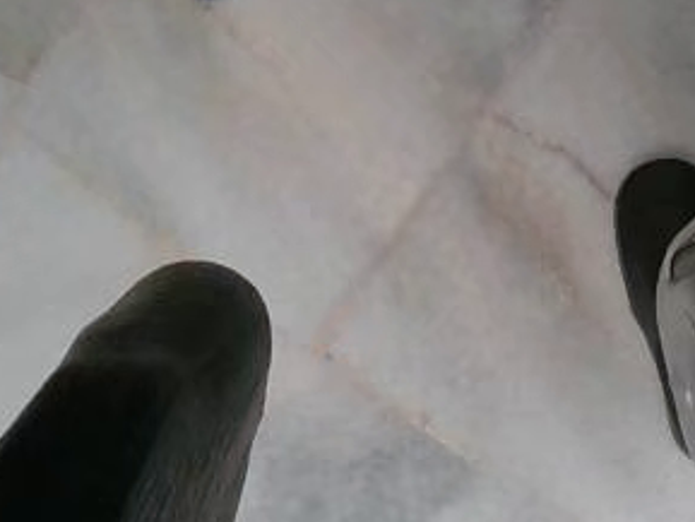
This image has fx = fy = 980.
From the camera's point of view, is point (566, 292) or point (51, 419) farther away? point (566, 292)
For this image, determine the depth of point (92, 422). 7.4cm
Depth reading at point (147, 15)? 63.0cm
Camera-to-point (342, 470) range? 62.9cm
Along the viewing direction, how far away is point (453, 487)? 61.2cm
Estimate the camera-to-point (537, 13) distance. 57.0cm
